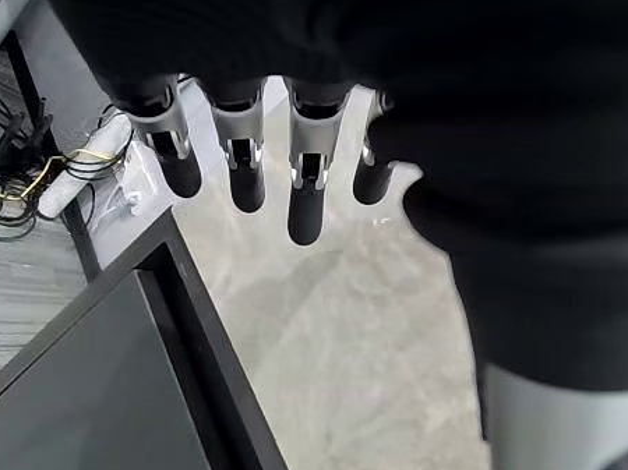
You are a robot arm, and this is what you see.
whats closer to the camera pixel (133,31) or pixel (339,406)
Between pixel (339,406) and pixel (133,31), the nearer to the camera turns out to be pixel (133,31).

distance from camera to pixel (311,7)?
The camera sees pixel (311,7) at a depth of 59 millimeters.

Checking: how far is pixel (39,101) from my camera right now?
The camera sees pixel (39,101) at a depth of 1122 millimeters.

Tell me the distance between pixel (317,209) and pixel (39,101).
Measured point to point, pixel (317,209) and pixel (39,101) are 1242 millimeters apart.

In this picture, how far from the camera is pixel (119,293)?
Looking through the camera, pixel (119,293) is about 298 millimeters away.

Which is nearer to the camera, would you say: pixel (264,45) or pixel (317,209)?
Measured from the camera, the closer of pixel (264,45) and pixel (317,209) is pixel (264,45).

